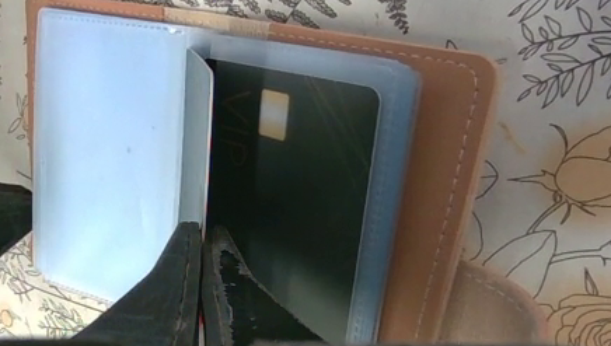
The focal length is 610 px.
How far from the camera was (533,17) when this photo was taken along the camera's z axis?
13.6cm

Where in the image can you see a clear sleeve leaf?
[198, 132]

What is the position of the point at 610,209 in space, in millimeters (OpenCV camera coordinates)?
(62, 7, 137)

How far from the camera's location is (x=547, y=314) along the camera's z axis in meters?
0.146

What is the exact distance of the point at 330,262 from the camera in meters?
0.156

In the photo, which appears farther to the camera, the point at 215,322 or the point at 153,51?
the point at 153,51

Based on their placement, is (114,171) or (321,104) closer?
(321,104)

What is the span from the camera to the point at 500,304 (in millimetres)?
148

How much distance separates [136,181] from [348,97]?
2.99 inches

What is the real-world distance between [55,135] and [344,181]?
10.1 cm

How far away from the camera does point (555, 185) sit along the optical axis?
14.0 cm

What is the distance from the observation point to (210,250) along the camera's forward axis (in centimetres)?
12.2

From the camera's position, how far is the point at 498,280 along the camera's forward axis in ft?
0.486

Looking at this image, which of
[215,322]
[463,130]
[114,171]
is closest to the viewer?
[215,322]

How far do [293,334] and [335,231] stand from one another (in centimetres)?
7.1

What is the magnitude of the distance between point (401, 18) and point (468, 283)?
0.064 m

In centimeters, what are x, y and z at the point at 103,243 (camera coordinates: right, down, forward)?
(-6.7, 2.3, 19.2)

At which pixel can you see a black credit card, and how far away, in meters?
(309,174), 0.154 meters

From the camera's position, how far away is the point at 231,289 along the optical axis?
3.90 inches
